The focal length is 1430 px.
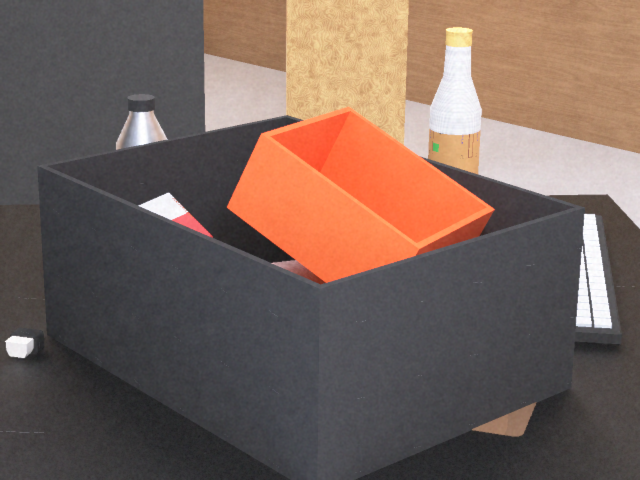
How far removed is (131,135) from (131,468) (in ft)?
1.721

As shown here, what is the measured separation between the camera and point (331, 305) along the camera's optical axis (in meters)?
1.047

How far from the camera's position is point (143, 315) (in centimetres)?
123.1

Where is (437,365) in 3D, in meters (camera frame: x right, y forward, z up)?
(0.094, 1.146, -0.101)

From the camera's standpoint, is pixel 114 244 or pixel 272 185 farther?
pixel 114 244

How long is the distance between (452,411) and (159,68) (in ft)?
4.892

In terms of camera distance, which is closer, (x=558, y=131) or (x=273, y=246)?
(x=273, y=246)

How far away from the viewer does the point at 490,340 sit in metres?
1.182

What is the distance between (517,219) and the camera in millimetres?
1275

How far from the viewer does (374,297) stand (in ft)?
3.529

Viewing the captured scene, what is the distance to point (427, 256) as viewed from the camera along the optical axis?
1.103m

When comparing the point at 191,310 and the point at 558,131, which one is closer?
the point at 191,310

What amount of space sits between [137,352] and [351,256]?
0.233 m

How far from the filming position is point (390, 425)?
1.127 m

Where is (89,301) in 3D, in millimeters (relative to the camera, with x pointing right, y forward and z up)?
(-210, 1298, -56)

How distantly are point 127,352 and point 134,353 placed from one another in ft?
0.038

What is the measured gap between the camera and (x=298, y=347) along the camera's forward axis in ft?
3.509
